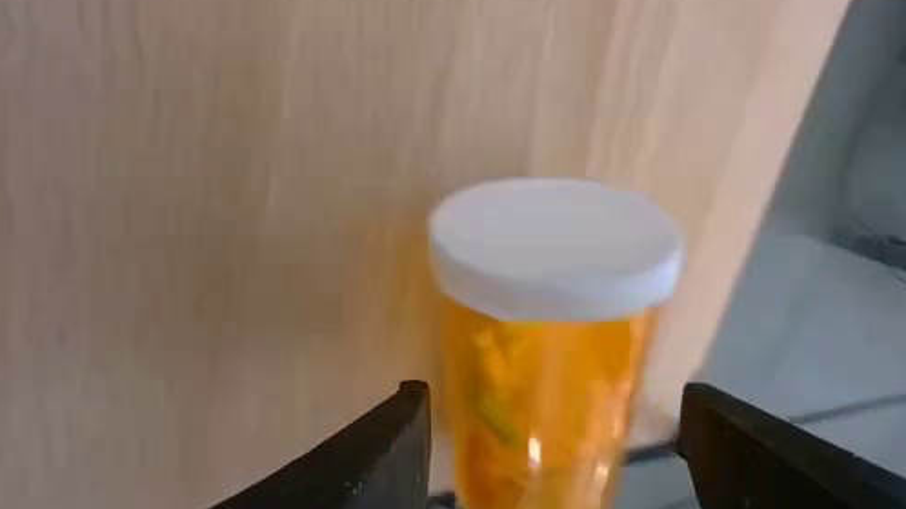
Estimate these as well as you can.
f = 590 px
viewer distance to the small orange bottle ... 104 mm
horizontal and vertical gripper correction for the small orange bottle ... 2 mm to the left, then 28 mm up
